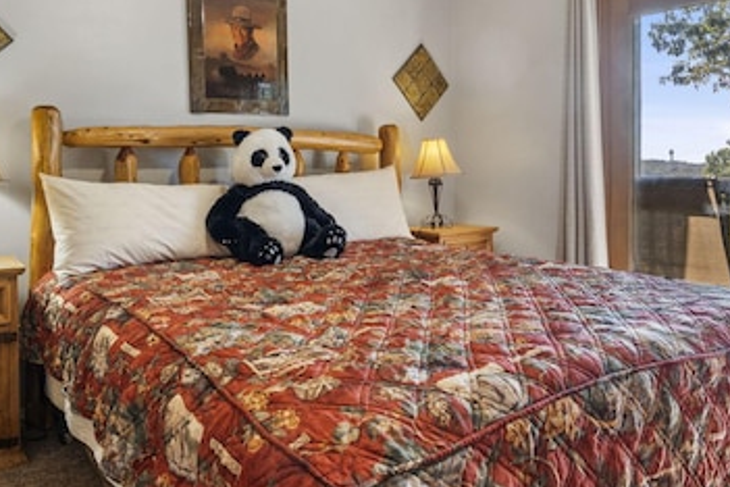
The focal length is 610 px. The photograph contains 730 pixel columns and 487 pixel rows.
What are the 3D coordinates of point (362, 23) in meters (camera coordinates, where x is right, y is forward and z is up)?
(-0.02, 3.72, 1.40)

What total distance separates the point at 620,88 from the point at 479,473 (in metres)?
2.96

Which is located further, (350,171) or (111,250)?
(350,171)

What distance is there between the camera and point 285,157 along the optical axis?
2822 mm

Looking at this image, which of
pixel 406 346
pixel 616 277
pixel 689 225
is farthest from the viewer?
pixel 689 225

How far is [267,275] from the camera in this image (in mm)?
2210

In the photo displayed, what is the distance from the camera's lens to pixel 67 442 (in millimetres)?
2437

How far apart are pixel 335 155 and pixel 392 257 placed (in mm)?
1219

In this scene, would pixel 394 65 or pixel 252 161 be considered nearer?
pixel 252 161

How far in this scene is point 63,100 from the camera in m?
2.65

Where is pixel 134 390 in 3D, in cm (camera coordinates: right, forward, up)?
(-52, 136, -32)

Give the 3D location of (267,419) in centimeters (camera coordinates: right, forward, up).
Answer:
(-17, 103, -29)

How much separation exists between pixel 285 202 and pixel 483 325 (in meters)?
1.31

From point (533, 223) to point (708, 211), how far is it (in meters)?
0.95

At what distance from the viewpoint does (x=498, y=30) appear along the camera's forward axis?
12.9 ft

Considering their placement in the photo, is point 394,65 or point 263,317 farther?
point 394,65

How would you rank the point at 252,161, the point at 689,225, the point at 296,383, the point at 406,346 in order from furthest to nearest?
1. the point at 689,225
2. the point at 252,161
3. the point at 406,346
4. the point at 296,383

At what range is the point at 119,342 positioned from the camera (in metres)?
1.55

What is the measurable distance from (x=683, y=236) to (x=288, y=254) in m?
2.10

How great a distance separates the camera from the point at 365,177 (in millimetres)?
3205

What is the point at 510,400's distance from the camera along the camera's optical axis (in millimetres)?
1133

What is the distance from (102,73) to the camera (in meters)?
2.74

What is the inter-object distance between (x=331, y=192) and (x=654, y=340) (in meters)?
1.79
